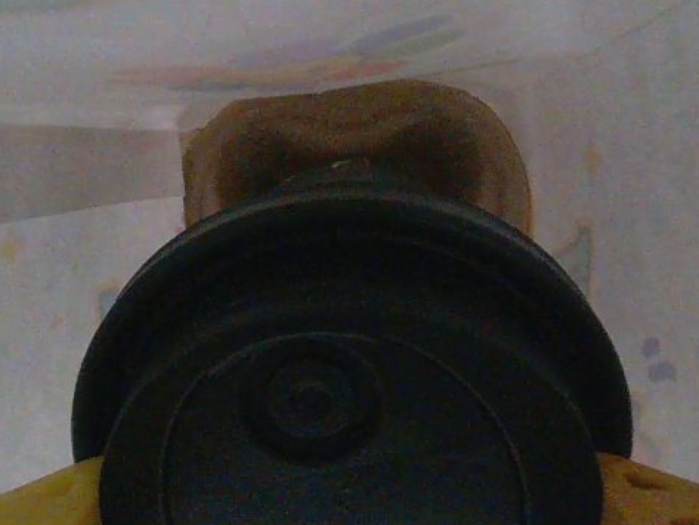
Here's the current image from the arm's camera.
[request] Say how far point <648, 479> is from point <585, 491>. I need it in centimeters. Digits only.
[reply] 1.1
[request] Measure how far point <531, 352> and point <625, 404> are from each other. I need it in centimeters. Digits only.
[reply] 2.3
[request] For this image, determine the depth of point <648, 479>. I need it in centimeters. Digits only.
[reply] 8.0
